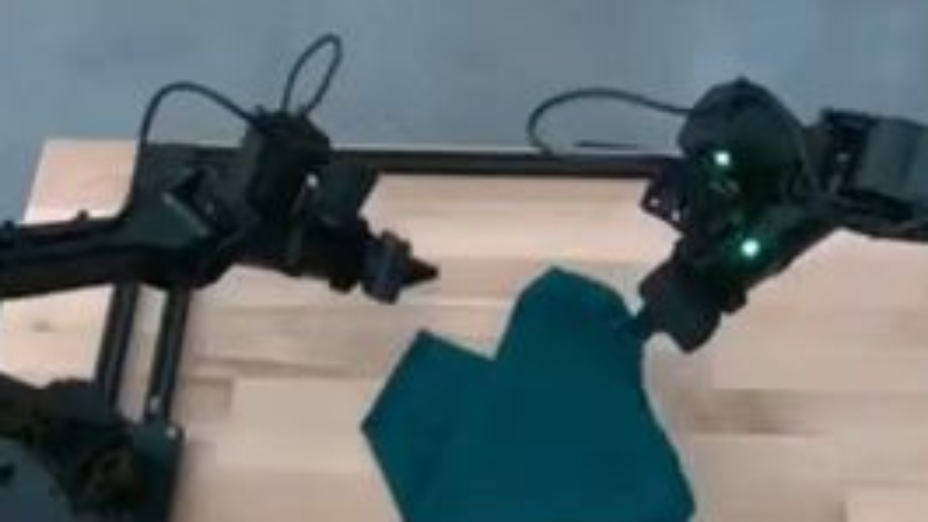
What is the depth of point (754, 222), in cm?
79.6
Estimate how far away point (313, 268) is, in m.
0.96
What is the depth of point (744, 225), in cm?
80.2
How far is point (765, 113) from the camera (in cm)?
72.7
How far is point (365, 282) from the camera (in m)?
0.94
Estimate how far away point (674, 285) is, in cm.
76.8
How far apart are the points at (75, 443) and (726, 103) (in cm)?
58.2
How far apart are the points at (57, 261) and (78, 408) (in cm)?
19.3
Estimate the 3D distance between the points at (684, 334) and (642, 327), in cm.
10.9
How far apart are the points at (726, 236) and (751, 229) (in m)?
0.02
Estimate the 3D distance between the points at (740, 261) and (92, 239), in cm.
46.3
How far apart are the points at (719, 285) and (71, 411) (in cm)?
52.7
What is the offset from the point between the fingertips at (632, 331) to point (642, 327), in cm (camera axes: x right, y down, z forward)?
0.8, -0.3, -1.5
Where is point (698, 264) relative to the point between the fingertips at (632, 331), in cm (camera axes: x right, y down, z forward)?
4.6, -4.8, -7.1
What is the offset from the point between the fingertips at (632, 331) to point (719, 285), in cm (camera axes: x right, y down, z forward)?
6.1, -3.2, -7.3
